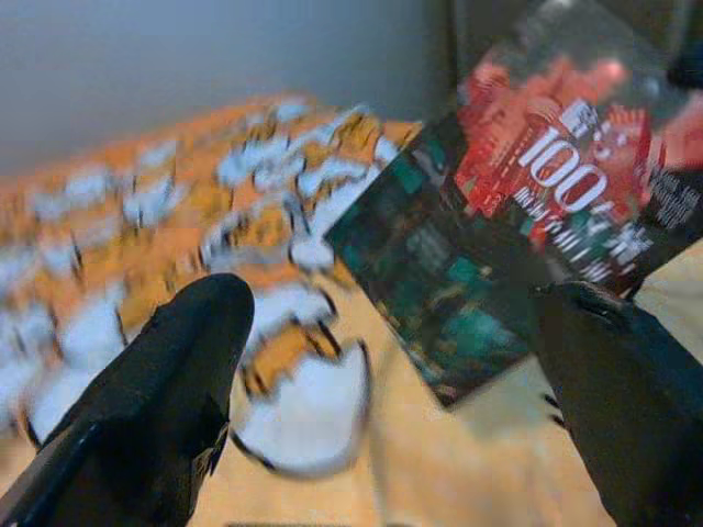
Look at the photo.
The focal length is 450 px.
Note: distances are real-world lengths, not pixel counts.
The distance from point [470, 277] to point [257, 471] is nine inches.
Between point [612, 23] and point [281, 182], the distance is twenty-three inches.
Relative to the camera, point [257, 471] sits at a depth of thirteen inches.
The distance between the lens and point [612, 23] is nine inches.
A string stretched from point [322, 438] to point [371, 143] would measure twenty-three inches.
